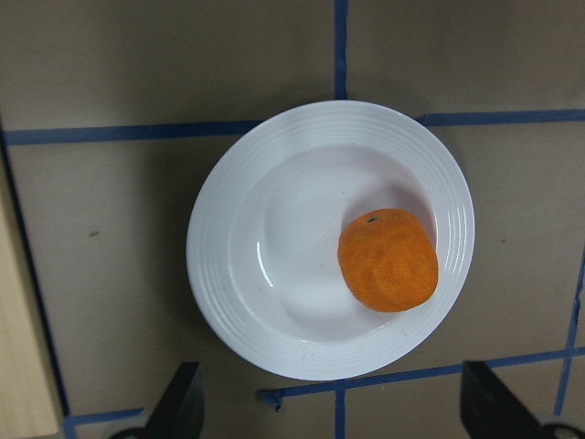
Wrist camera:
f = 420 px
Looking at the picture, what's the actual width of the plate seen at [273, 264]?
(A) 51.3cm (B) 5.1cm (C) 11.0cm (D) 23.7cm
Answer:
(D) 23.7cm
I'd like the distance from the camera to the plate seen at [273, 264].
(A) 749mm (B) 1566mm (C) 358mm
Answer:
(C) 358mm
